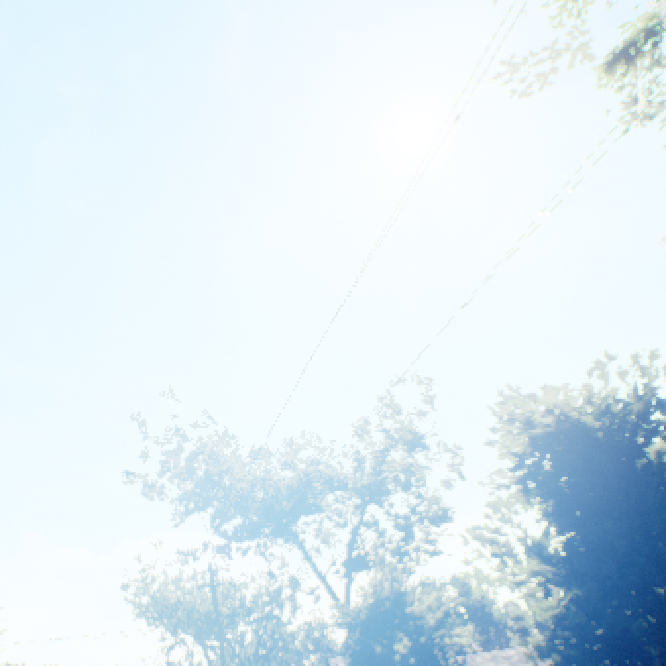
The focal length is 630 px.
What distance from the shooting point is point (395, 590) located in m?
14.7

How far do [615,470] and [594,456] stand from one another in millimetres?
361

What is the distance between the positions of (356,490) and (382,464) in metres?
2.36

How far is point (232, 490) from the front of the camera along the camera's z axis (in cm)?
3442

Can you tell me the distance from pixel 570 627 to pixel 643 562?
135cm

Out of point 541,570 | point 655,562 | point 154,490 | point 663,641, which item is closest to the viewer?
point 663,641

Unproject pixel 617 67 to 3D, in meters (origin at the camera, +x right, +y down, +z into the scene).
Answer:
(3.86, -3.56, 10.49)

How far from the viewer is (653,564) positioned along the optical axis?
24.1ft

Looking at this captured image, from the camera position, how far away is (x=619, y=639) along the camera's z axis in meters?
7.22

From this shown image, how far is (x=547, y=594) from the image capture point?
7.59 metres

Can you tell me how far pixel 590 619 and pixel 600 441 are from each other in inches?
80.4

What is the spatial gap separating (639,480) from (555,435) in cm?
103

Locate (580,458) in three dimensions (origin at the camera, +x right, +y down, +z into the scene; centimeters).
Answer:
(286, 158, 786)

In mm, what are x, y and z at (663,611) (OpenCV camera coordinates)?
(3491, 3063, 6983)

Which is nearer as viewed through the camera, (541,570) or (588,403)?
(541,570)

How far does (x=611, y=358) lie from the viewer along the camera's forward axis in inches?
357

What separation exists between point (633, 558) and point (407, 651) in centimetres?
762

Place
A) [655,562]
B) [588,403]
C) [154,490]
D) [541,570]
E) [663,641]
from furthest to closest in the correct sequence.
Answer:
[154,490] → [588,403] → [541,570] → [655,562] → [663,641]

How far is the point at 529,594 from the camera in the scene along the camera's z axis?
8.41m

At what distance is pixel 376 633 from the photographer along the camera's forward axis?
13.7 meters

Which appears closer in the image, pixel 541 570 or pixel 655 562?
pixel 655 562

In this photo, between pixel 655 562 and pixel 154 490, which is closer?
pixel 655 562

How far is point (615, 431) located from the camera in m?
8.04
